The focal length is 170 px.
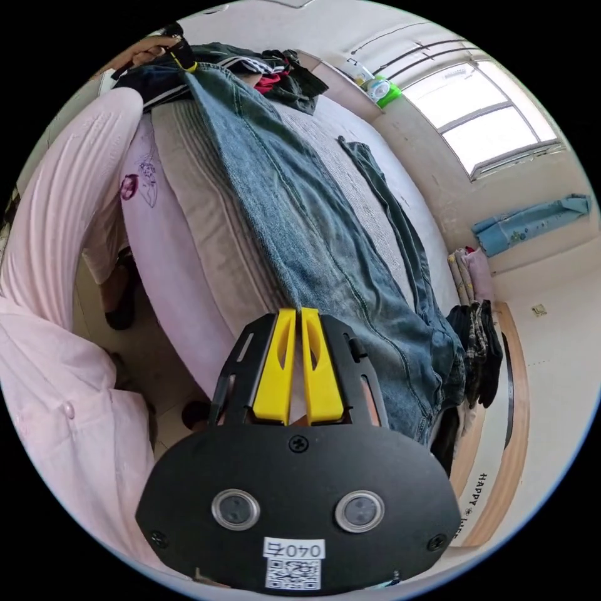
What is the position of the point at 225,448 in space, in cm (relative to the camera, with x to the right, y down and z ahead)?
(-2.4, 4.4, 4.1)

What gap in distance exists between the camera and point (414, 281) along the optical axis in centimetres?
46.6

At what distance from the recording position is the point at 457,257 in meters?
1.188

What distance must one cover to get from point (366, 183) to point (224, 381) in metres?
0.625

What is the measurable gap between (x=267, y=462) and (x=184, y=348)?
5.97 inches

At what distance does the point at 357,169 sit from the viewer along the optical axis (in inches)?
17.91

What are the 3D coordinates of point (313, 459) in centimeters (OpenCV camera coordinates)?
(0.3, 4.5, 4.0)

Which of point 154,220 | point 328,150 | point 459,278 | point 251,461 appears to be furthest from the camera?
point 459,278

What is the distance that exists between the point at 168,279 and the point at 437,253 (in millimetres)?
1449

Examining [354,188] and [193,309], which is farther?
[354,188]

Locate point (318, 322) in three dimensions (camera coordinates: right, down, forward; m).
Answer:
(0.009, 0.009, 0.103)

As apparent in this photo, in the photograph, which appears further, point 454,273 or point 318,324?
point 454,273

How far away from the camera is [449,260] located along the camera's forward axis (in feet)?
4.025

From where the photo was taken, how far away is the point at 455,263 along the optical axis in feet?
3.938

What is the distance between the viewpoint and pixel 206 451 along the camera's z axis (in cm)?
3.9

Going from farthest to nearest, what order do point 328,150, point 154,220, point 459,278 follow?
point 459,278 → point 328,150 → point 154,220

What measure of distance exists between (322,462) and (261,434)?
2.1cm

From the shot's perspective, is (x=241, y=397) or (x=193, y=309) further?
(x=193, y=309)

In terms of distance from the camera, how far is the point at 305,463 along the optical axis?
1.55 inches

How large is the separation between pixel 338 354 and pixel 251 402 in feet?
0.147

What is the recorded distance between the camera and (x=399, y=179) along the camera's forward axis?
92.9cm

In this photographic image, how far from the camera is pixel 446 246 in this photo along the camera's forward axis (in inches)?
58.48

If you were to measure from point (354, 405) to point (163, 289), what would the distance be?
7.40 inches
